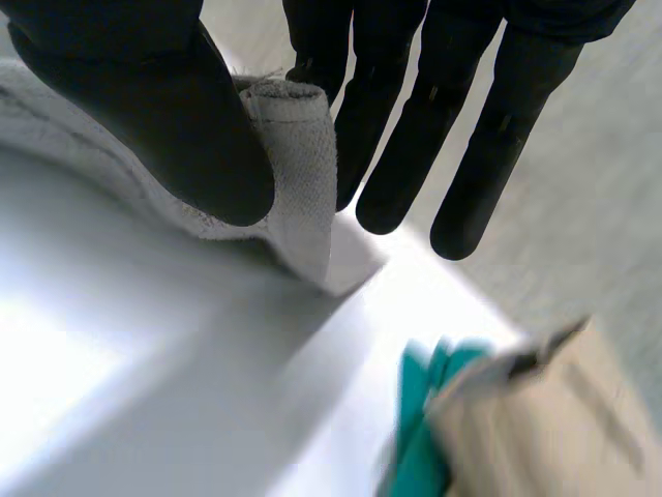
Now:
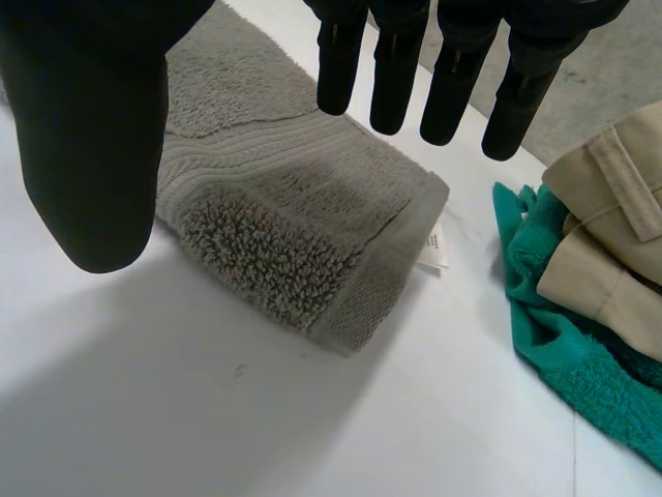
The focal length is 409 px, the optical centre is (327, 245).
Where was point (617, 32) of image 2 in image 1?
[535, 178]
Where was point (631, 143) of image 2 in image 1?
[507, 429]
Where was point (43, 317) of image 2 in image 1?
out of view
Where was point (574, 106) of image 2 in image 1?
[499, 240]
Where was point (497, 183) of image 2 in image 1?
[405, 351]
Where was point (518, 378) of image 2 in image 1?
out of view
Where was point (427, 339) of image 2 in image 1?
out of view
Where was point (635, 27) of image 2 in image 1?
[551, 176]
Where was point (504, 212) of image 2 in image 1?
[406, 398]
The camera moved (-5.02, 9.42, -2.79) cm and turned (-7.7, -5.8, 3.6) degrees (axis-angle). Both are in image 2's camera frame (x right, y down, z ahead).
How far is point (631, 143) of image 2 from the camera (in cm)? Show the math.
In image 1: (507, 429)
Lens distortion: small
With the camera's turn undone = (507, 429) rotated by (7.7, 5.8, -3.6) degrees = (558, 361)
Disparity in y = 361 - 143 = 218 px
Pixels from centre = 361 - 245 = 116 px
Depth = (focal length * move down - pixels from centre * move ahead) / disparity = (409 * 9.42 - 116 * (-2.79)) / 218 = (3852.78 - (-323.64)) / 218 = 4176.42 / 218 = 19.2 cm
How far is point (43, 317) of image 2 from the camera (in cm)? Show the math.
In image 1: out of view, so can't triangulate
Depth: about 11.6 cm
